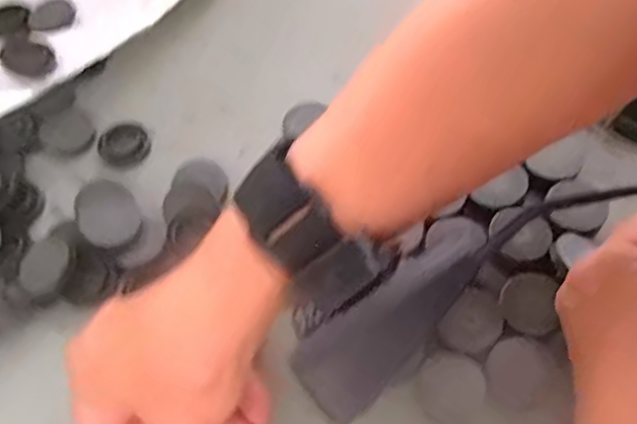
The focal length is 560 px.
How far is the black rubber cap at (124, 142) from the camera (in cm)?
35.4
